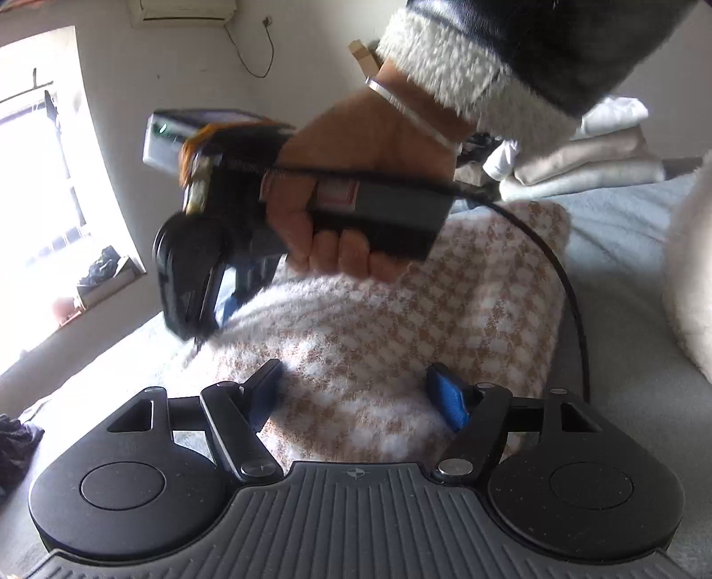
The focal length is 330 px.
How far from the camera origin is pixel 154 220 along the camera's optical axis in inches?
57.34

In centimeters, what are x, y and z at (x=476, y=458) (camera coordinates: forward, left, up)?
(6.4, -2.6, -3.6)

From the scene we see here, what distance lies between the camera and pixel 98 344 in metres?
1.190

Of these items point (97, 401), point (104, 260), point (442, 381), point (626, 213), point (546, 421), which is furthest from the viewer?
point (104, 260)

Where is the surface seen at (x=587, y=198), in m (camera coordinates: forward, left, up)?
(0.367, -0.318, 0.132)

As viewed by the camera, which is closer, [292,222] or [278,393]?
[278,393]

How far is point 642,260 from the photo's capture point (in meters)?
0.203

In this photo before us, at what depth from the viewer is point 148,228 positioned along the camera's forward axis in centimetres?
143.5

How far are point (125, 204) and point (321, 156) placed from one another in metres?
1.697

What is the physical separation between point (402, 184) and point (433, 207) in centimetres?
1.9

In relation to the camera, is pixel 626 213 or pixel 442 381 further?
pixel 626 213

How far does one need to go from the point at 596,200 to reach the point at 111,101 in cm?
208.2

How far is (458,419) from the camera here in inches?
4.22

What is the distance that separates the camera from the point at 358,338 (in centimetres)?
14.6

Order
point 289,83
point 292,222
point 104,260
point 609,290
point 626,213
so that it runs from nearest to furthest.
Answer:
point 292,222 < point 609,290 < point 626,213 < point 104,260 < point 289,83

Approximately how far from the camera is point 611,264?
8.73 inches

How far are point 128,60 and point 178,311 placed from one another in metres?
2.148

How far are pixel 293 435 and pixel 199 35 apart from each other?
8.569 ft

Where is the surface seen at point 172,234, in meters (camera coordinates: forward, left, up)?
(0.148, 0.093, 0.030)

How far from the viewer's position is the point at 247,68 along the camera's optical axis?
191.7 cm

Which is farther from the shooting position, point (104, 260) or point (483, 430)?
point (104, 260)

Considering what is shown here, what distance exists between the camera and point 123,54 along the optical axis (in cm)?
121.2

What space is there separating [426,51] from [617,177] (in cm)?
44.0
